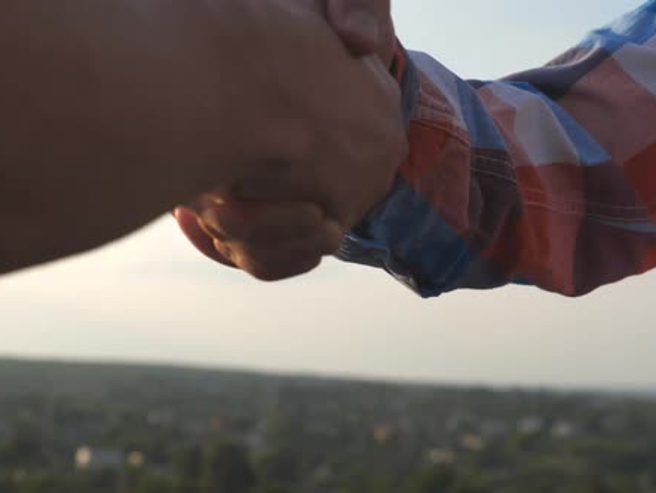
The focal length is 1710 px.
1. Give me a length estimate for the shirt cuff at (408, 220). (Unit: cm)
10.5 cm
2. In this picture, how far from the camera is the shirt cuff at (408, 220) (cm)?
71.9 cm
